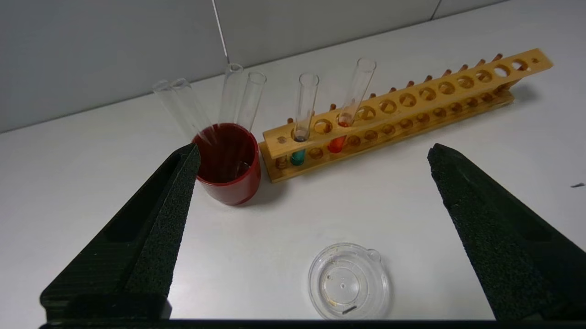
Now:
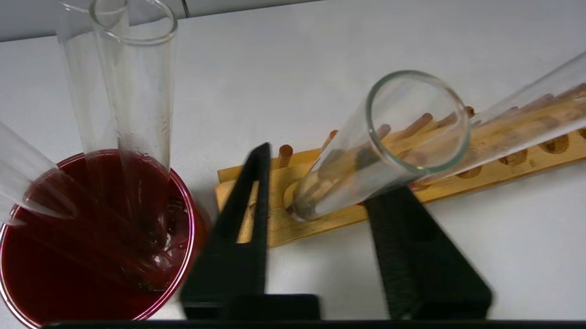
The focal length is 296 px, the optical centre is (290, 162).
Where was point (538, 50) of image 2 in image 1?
[433, 64]
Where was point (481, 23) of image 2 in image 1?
[398, 52]
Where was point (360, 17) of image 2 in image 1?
[326, 59]
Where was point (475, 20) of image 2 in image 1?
[394, 51]
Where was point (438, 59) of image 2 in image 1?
[373, 76]
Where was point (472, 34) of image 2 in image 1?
[393, 59]
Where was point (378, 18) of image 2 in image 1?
[336, 58]
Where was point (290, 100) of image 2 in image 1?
[291, 107]
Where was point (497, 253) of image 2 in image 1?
[415, 173]
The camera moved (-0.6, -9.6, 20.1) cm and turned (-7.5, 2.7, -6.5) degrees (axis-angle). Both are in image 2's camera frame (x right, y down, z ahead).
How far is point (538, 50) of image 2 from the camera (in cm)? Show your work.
Match in image 1: (433, 64)
Lens distortion: small
Without the rotation = (433, 64) rotated by (7.5, -2.7, 6.5) degrees = (435, 39)
Disparity in x = 435 - 538 = -103 px
Pixels from centre = 435 - 290 = 145 px
Depth = (focal length × move right - pixels from centre × move ahead) / disparity = (296 × (-0.6) - 145 × 20.1) / (-103) = (-177.6 - 2914.5) / (-103) = -3092.1 / (-103) = 30.0 cm
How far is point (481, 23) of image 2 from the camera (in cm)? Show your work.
Match in image 1: (398, 52)
Lens distortion: small
Without the rotation = (398, 52) rotated by (7.5, -2.7, 6.5) degrees = (402, 21)
Disparity in x = 402 - 481 = -79 px
Pixels from centre = 402 - 290 = 112 px
Depth = (focal length × move right - pixels from centre × move ahead) / disparity = (296 × (-0.6) - 112 × 20.1) / (-79) = (-177.6 - 2251.2) / (-79) = -2428.8 / (-79) = 30.7 cm
